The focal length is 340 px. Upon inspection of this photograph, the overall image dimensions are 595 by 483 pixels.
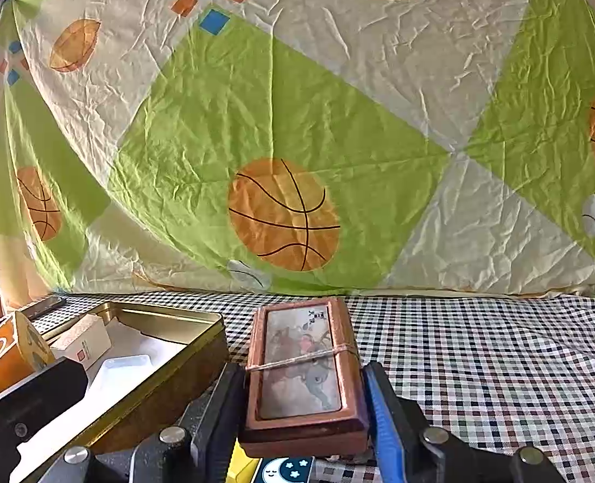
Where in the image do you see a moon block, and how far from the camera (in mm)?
[280,481], 144 mm

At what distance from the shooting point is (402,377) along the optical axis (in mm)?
283

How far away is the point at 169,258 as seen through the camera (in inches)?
20.93

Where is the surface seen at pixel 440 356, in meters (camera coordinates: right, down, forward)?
(0.149, 0.116, 0.308)

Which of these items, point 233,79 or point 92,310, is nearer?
point 92,310

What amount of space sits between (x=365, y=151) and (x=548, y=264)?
0.32 m

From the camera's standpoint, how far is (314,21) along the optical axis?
396 mm

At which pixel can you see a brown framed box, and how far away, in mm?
[301, 373], 110 mm

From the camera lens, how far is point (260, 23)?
0.41 m

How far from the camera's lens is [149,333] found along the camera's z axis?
1.252 feet

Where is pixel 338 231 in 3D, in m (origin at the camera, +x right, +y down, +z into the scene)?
(0.055, -0.014, 0.446)

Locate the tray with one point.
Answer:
(183, 346)

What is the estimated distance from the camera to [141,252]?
1.758 feet

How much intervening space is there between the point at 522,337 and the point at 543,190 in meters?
0.22

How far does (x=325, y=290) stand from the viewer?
0.48 m

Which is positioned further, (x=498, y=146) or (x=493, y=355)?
(x=498, y=146)

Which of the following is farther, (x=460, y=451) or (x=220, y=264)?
(x=220, y=264)

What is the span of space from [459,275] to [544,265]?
0.14 metres

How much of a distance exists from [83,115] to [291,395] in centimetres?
60.2

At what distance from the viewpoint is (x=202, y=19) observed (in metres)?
0.42

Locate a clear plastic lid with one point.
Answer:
(123, 365)
